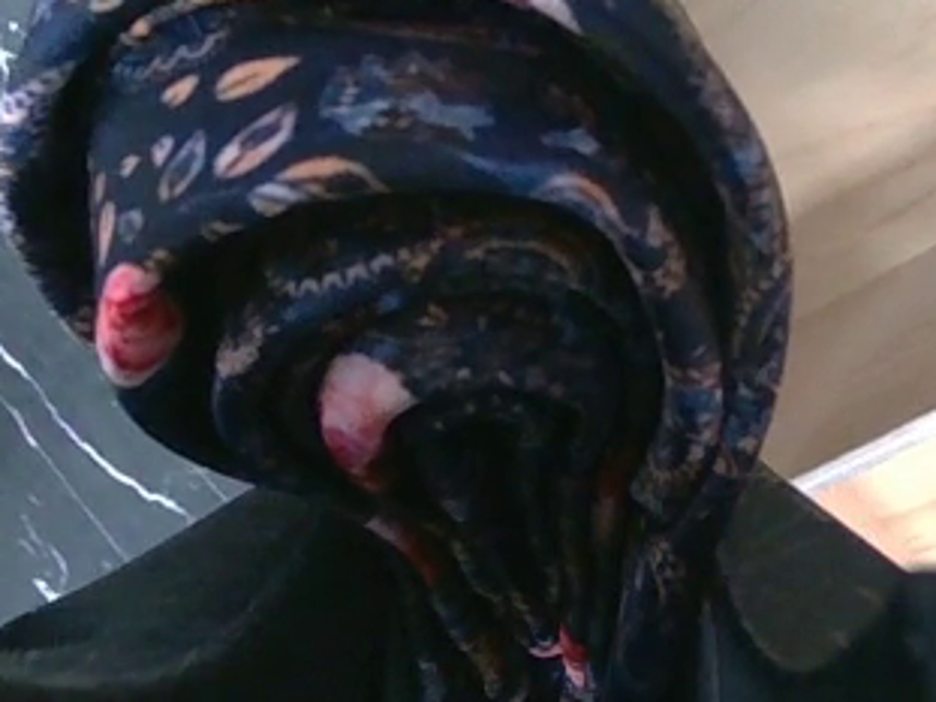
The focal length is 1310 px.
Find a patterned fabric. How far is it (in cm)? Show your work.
Location: (392, 212)
Endpoints: (160, 441), (702, 55)
Apparent size = √((702 − 160)² + (441 − 55)²) = 665 px
Real size ≈ 4.6 cm
Distance from the camera = focal length × real size / apparent size = 1310 × 4.6 / 665 = 9.1 cm
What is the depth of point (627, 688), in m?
0.099
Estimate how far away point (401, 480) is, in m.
0.091
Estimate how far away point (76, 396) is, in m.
0.272
